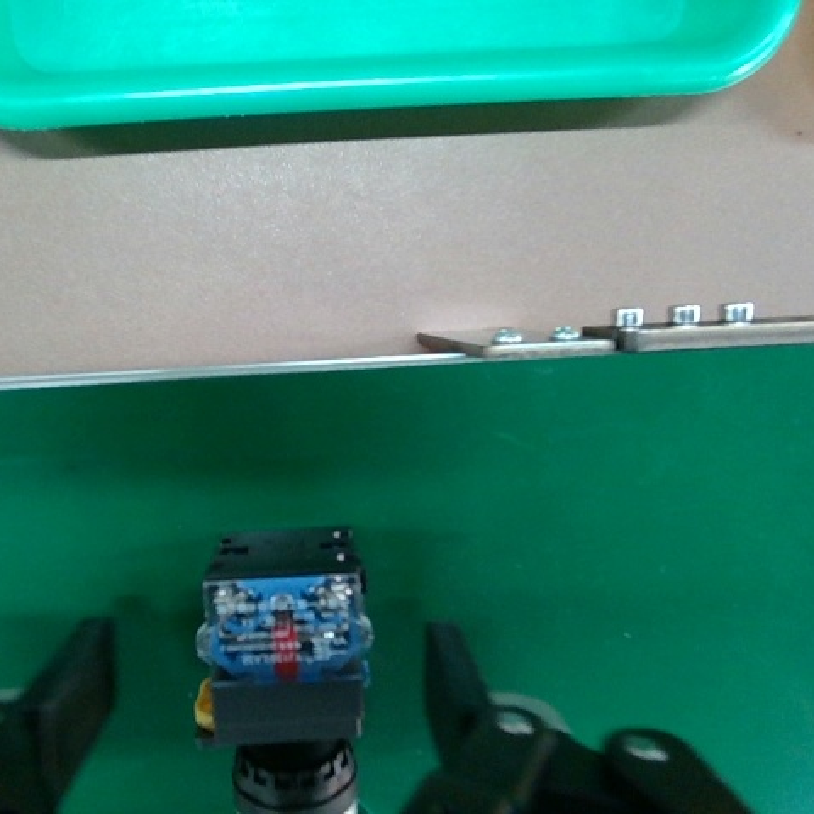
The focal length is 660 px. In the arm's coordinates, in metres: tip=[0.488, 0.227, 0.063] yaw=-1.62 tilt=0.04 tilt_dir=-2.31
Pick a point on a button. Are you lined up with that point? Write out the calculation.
Button: pixel (280, 652)
Spot straight below the gripper: (274, 648)
Error right in the picture: about 0.002 m
Error up in the picture: about 0.019 m
Picture right, in the arm's axes = (cos(yaw), sin(yaw)) = (cos(-1.62), sin(-1.62)) = (-0.049, -0.999)
Picture up, in the arm's axes = (-sin(yaw), cos(yaw)) = (0.999, -0.049)
Move = error right * picture right + error up * picture up = 0.002 * (-0.049, -0.999) + 0.019 * (0.999, -0.049) = (0.019, -0.003) m
Target = tip + move = (0.488, 0.227) + (0.019, -0.003) = (0.507, 0.224) m
Length of the move = sqrt(0.019^2 + (-0.003)^2) = 0.019 m
Lined up (within 0.02 m)? 0.019 < 0.02, so yes
